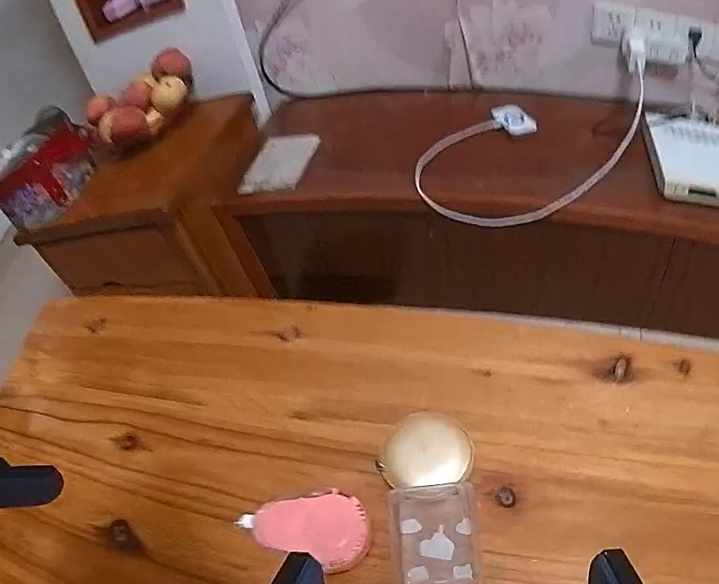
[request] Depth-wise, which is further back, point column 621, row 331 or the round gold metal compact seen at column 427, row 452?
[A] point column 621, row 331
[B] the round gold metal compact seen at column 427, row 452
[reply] [A]
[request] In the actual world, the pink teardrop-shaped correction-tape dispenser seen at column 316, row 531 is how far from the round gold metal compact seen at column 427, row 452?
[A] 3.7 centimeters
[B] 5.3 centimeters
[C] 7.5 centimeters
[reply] [C]
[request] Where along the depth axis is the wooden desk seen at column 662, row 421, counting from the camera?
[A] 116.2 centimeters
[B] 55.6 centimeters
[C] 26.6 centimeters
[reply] [C]
